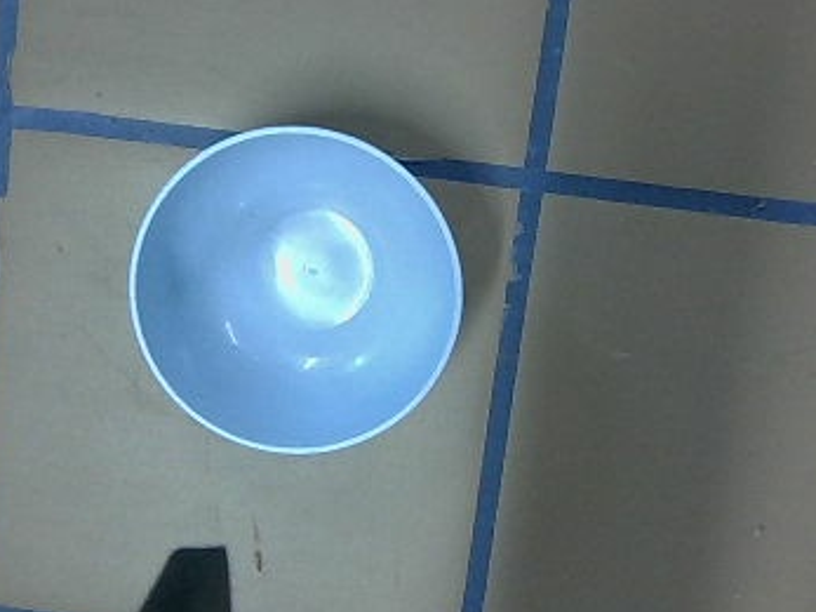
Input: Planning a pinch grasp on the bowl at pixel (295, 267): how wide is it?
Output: 13.5 cm
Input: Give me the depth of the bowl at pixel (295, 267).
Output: 48.7 cm
